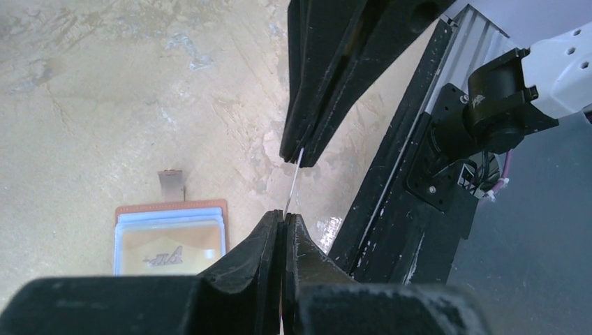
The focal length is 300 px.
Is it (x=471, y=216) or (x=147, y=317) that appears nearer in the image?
(x=147, y=317)

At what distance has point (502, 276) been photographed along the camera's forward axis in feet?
1.291

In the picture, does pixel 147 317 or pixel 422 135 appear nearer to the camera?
pixel 147 317

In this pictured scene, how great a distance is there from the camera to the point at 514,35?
21.56 inches

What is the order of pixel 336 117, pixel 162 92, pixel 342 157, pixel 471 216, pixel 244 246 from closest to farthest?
pixel 244 246 → pixel 336 117 → pixel 162 92 → pixel 342 157 → pixel 471 216

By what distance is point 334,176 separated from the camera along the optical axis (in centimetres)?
37.0

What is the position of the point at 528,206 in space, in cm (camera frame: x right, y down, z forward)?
(34.2, 5.6, 44.4)

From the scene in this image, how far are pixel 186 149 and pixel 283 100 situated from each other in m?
0.133

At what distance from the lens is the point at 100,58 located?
0.325 meters

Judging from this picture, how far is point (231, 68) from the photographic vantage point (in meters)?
0.370

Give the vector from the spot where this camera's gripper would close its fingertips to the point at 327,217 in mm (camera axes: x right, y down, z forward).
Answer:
(39, 32, 204)

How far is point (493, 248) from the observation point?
403mm

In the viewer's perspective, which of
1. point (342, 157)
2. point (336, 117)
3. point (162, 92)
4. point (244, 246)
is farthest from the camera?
point (342, 157)

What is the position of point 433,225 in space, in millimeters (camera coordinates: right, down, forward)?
(171, 72, 384)

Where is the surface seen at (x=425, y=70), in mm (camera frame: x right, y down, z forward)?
(199, -156, 474)

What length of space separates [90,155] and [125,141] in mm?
34

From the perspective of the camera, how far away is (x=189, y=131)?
0.332 meters

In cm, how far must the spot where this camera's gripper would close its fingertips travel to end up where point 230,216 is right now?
18.6

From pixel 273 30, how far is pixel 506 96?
0.289m

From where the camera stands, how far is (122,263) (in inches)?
10.32

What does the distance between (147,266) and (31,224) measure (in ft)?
0.359

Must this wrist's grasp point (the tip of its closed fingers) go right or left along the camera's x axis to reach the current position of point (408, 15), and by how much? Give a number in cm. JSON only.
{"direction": "right", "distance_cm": 4.1}

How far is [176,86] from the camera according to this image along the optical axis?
342 millimetres

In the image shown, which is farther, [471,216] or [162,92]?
[471,216]

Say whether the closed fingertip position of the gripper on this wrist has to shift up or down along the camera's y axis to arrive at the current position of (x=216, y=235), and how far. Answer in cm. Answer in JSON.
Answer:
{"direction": "down", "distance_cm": 4.0}

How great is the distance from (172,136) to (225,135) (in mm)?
57

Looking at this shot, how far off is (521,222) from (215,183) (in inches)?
16.92
